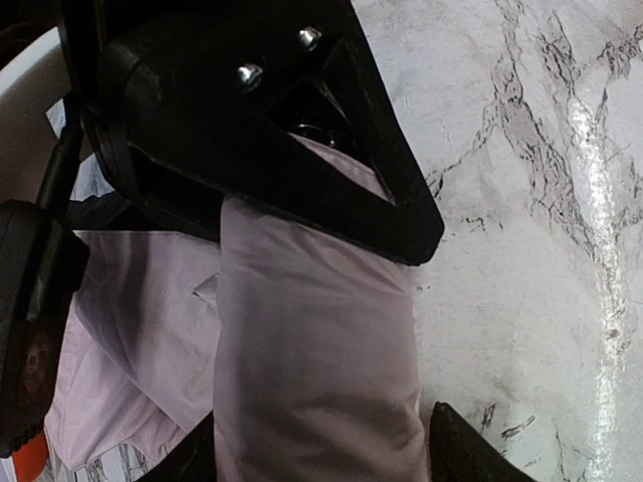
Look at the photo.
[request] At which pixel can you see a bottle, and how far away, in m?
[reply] This photo doesn't show any bottle.
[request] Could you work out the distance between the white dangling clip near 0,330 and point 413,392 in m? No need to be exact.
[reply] I'd need a view that shows the white dangling clip, and this one doesn't.
[request] Point to the fabric.
[reply] 316,331
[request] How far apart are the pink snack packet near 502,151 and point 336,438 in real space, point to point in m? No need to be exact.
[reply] I can't spot any pink snack packet.
